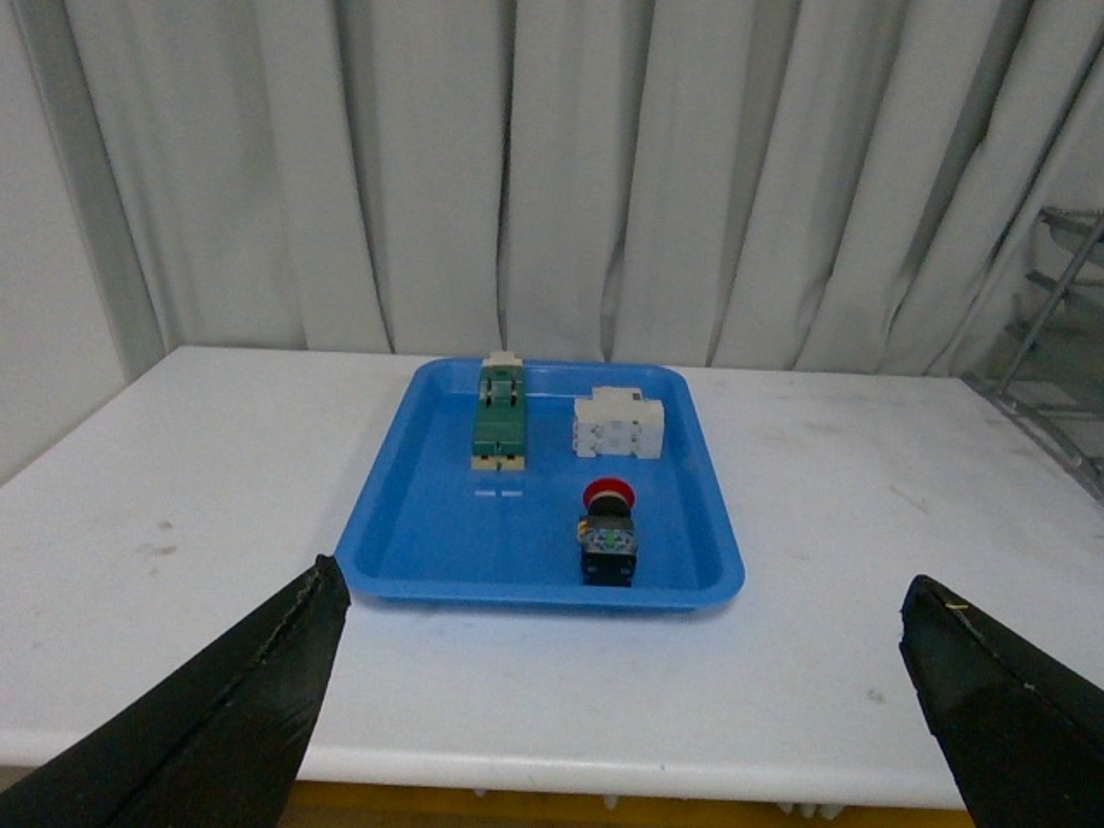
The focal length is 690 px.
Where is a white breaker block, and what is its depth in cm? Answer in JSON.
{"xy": [618, 421], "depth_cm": 58.8}
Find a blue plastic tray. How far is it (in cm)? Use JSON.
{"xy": [439, 530], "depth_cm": 51.7}
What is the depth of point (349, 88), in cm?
60.9
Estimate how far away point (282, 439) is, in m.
0.621
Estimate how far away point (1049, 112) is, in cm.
58.4
